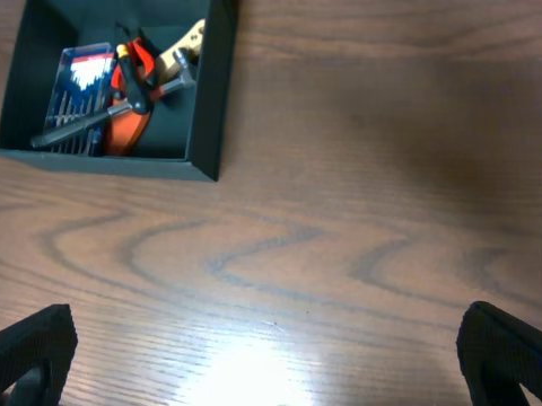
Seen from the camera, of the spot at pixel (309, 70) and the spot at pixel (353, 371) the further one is the spot at pixel (309, 70).
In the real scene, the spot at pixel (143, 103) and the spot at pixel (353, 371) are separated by 30.8 centimeters, point to point.
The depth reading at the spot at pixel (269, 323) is 33.9 centimeters.
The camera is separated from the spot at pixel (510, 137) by 34.4 centimeters.
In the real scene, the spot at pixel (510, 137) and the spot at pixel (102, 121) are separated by 38.6 centimeters, point to point.
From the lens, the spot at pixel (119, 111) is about 35.4 centimeters away.
